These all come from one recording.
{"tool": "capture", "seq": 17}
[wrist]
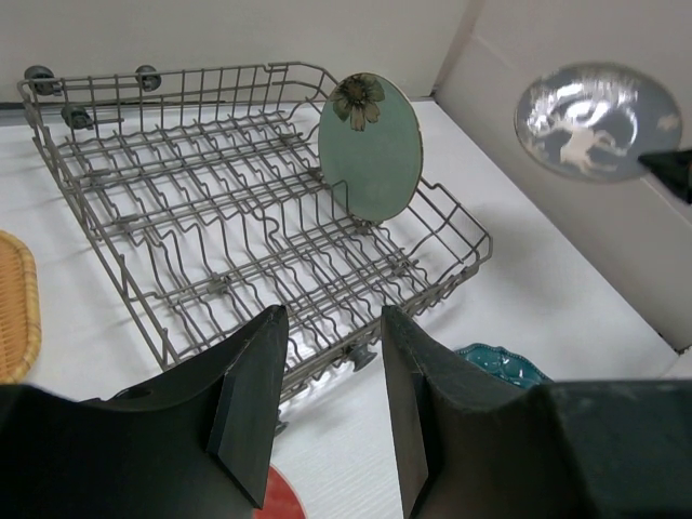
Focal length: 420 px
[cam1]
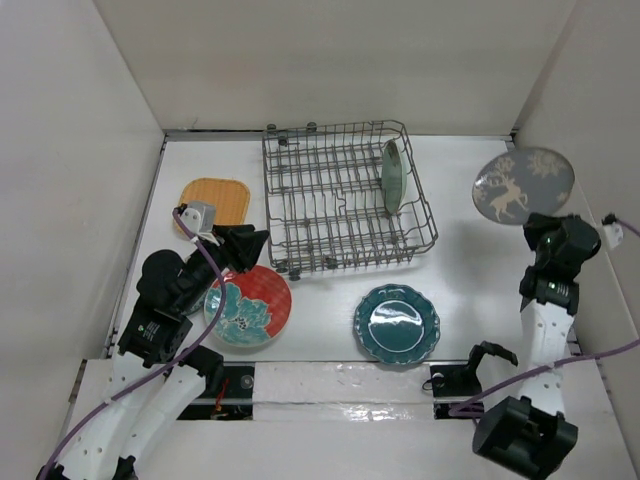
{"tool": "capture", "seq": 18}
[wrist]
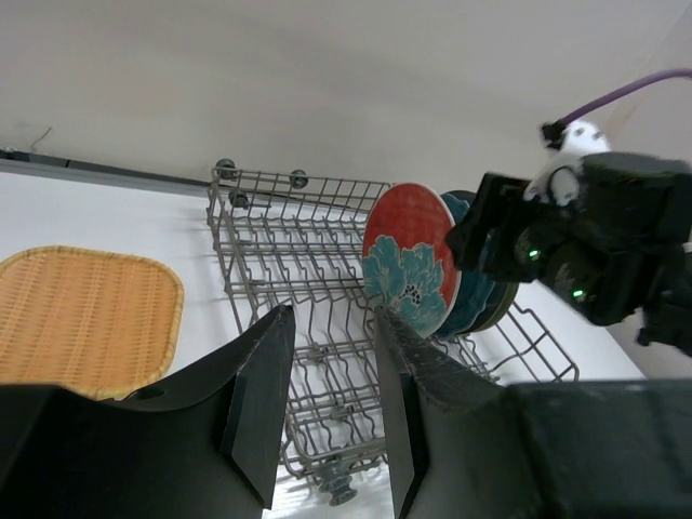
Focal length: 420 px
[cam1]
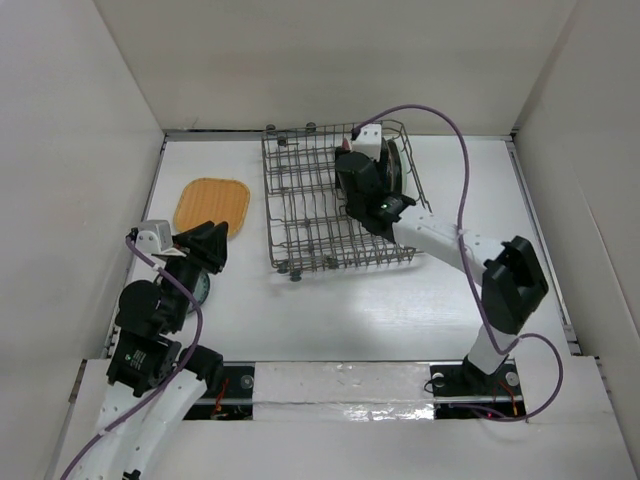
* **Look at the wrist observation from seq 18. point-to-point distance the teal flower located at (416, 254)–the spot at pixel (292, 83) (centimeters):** 34.1
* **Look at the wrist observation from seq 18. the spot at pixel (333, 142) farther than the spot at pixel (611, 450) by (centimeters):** 72.1
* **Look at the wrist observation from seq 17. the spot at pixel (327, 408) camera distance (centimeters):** 44.6
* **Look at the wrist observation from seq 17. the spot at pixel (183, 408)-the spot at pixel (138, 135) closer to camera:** spot at pixel (183, 408)
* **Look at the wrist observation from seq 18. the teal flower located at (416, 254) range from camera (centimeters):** 55.2
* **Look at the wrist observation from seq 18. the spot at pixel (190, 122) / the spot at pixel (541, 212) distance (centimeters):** 54.0
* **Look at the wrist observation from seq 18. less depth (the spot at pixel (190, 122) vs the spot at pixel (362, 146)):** spot at pixel (190, 122)
